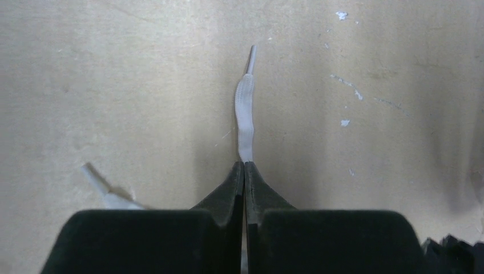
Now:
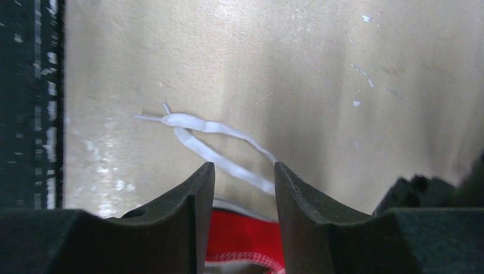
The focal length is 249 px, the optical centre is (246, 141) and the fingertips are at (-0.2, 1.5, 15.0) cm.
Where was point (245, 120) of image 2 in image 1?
[204, 170]
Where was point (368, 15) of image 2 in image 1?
[344, 11]
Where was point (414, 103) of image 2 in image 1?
[412, 110]
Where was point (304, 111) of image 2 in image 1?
[280, 144]
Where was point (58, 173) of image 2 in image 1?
out of view
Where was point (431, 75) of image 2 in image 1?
[427, 74]
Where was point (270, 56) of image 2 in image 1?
[225, 81]
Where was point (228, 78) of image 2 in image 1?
[171, 118]
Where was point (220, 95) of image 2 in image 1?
[164, 142]
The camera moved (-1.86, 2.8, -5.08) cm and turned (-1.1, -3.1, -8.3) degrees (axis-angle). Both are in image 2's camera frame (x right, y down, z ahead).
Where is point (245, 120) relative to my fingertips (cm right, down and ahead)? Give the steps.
Same point in image 1: (204, 170)
Lens distortion: small
With the camera's turn undone = (204, 170) rotated by (1.1, 3.1, 8.3) degrees = (214, 160)
Parallax in y = 160 - 120 = 40 px
Pixels from centre = 160 - 141 = 19 px
Depth = (focal length * move down - pixels from centre * move ahead) / parallax = (249 * 2.8 - 19 * (-5.08)) / 40 = (697.2 - (-96.52)) / 40 = 793.72 / 40 = 19.8 cm
Right of the camera = (x - centre x) * depth / focal length = (245 - 246) * 19.8 / 249 = -0.1 cm
Down from the camera = (y - centre y) * depth / focal length = (120 - 141) * 19.8 / 249 = -1.7 cm
From the fingertips = (right, down, depth) - fingertips = (-0.1, -1.7, 19.8) - (-0.2, 1.5, 15.0) = (0.1, -3.2, 4.8) cm
Between the fingers? no
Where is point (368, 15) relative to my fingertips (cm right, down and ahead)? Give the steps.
Same point in image 1: (344, 11)
Lens distortion: small, but the parallax is too slight for a reliable depth
Depth ≈ 20.7 cm
Right of the camera ≈ 10.3 cm
Down from the camera ≈ -10.6 cm
From the fingertips = (right, down, depth) - fingertips = (10.3, -10.6, 20.7) - (-0.2, 1.5, 15.0) = (10.5, -12.1, 5.7) cm
Between the fingers? no
